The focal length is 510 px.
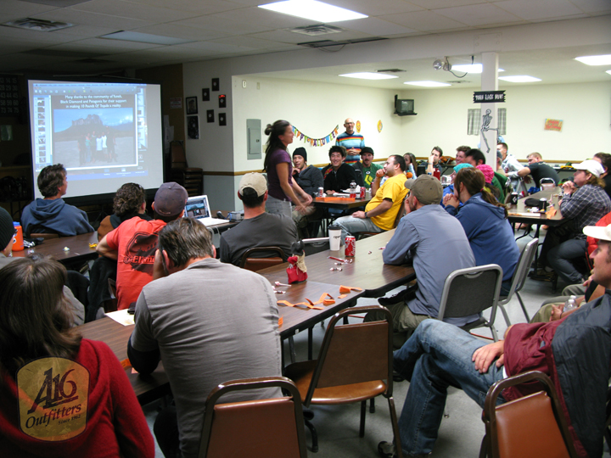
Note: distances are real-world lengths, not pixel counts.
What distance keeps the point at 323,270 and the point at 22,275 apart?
1993 millimetres

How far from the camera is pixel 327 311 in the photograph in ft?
7.45

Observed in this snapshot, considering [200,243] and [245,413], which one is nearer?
[245,413]

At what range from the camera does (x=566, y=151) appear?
451 inches

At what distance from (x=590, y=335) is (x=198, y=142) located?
7881 mm

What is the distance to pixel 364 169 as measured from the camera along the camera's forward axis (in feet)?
26.0

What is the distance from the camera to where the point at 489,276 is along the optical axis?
2725 millimetres

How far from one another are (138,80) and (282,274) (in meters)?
5.71

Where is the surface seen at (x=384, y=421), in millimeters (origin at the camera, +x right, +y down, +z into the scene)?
(412, 1003, 2639)

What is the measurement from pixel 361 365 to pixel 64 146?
6157 mm

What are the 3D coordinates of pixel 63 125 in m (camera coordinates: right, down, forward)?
(-3.24, -1.38, 6.79)

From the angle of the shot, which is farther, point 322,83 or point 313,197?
point 322,83

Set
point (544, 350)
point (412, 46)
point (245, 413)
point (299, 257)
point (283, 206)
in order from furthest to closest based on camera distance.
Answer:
point (412, 46) > point (283, 206) > point (299, 257) > point (544, 350) > point (245, 413)

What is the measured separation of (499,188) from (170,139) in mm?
6045

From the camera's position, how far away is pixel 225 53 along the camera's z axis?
768cm

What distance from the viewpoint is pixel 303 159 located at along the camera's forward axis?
313 inches

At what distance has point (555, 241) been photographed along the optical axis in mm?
5055

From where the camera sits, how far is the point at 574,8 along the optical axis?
197 inches

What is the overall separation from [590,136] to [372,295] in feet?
34.9

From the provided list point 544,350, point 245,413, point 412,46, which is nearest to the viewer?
point 245,413

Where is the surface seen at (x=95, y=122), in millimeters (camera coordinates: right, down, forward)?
(-2960, -1501, 7160)

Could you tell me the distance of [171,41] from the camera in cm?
674

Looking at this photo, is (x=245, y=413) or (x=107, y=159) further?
(x=107, y=159)
